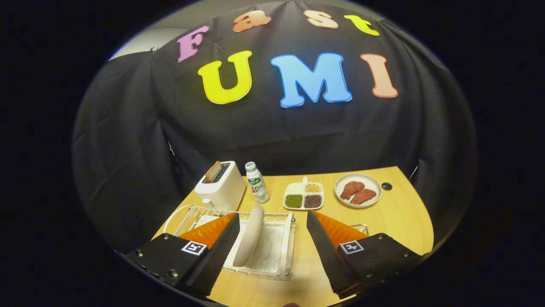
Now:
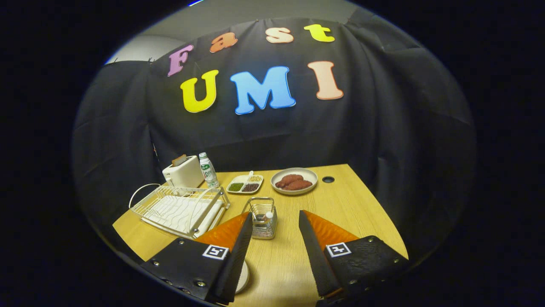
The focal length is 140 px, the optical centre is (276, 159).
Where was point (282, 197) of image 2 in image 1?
[351, 211]
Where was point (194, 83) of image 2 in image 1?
[218, 67]
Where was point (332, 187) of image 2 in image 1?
[392, 196]
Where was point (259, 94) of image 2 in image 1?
[310, 84]
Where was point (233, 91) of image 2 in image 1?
[275, 77]
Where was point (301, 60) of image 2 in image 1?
[353, 50]
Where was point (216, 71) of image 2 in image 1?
[248, 53]
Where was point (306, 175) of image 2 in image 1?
[367, 182]
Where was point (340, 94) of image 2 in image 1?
[395, 92]
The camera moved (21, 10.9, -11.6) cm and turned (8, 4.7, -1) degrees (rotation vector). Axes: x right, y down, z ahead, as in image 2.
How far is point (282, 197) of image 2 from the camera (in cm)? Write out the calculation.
In image 1: (351, 211)
Lens distortion: too large to triangulate
Estimated depth ≈ 52.1 cm
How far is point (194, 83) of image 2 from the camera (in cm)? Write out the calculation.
In image 1: (218, 67)
Lens distortion: too large to triangulate
Estimated depth ≈ 67.3 cm
